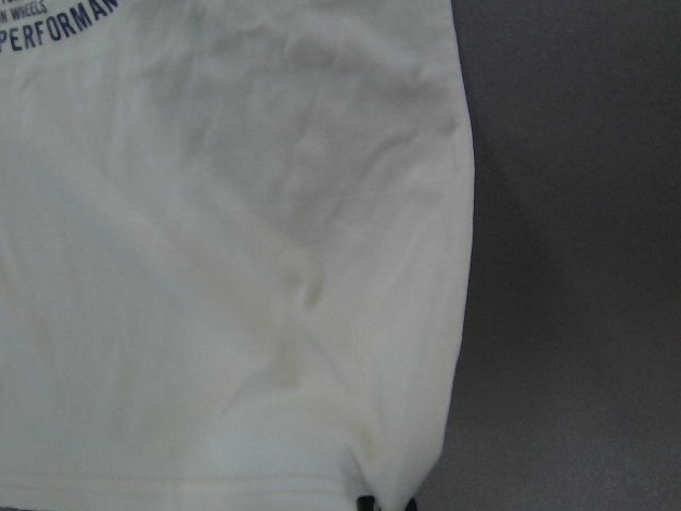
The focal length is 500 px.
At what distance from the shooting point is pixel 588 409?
0.662ft

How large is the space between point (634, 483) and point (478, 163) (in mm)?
144

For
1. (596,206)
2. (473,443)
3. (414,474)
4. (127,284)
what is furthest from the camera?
(127,284)

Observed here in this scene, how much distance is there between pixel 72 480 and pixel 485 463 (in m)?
0.204

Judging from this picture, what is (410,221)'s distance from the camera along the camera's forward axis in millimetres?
204

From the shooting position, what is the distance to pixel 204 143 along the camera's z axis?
0.220 m

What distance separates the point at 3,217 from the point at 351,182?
17.4cm

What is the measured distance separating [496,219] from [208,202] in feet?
0.404

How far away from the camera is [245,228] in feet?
0.725

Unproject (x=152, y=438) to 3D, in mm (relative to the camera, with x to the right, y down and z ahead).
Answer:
(-91, 89, 243)

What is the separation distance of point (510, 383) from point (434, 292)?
51 millimetres

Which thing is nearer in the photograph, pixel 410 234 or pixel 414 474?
pixel 414 474

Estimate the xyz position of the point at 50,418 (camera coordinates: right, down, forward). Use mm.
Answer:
(-146, 82, 252)

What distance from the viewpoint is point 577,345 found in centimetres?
20.0

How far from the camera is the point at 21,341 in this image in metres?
0.252

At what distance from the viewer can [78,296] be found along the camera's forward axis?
241 millimetres

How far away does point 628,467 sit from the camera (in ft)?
0.661

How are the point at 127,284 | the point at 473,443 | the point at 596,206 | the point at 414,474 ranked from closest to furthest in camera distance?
the point at 414,474 → the point at 596,206 → the point at 473,443 → the point at 127,284

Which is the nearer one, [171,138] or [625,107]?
[625,107]

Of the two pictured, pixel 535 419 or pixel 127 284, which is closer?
pixel 535 419

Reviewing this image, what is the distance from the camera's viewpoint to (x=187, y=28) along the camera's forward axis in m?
0.214

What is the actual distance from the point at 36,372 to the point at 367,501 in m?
0.182

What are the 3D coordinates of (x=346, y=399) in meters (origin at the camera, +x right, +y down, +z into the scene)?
(0.002, 0.058, 0.202)
